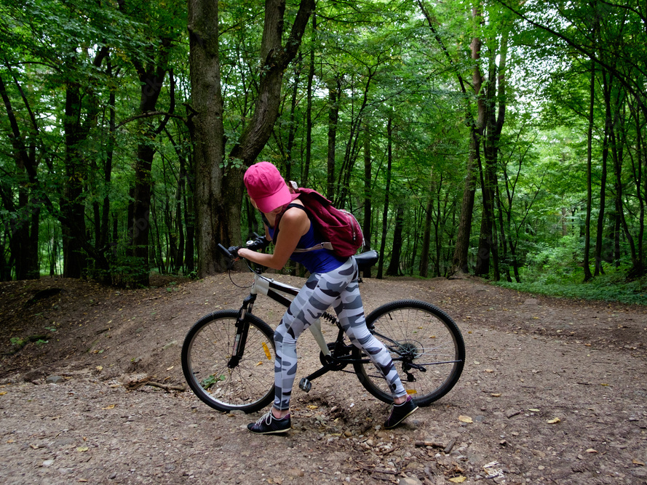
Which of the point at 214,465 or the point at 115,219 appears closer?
the point at 214,465

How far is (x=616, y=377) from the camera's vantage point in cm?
363

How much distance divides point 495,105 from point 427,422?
485 inches

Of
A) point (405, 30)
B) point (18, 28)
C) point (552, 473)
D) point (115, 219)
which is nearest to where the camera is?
point (552, 473)

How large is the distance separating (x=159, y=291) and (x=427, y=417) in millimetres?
6595

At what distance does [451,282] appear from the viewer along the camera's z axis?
11.7 meters

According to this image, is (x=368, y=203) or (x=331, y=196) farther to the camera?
(x=368, y=203)

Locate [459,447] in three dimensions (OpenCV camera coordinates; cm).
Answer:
(88, 133, 252)

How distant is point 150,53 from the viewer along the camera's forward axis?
7.73m

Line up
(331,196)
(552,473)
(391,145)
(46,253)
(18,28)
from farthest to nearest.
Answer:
1. (46,253)
2. (391,145)
3. (331,196)
4. (18,28)
5. (552,473)

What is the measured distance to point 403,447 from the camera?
258cm

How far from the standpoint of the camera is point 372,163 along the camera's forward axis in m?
18.7

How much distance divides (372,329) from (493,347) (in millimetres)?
2396

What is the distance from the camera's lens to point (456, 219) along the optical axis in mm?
27565

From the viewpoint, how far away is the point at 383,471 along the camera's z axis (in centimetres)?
237

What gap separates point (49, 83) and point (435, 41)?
33.6 ft

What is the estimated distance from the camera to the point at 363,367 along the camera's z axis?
298cm

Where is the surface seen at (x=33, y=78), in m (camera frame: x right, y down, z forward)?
(-7.23, -4.10, 9.36)

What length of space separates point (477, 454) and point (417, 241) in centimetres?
2597

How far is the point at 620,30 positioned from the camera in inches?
346

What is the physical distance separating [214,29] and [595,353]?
8.05m

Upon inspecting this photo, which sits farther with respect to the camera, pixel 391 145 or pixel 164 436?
pixel 391 145

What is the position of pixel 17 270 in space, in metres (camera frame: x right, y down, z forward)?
(-11.39, 1.05, 13.95)
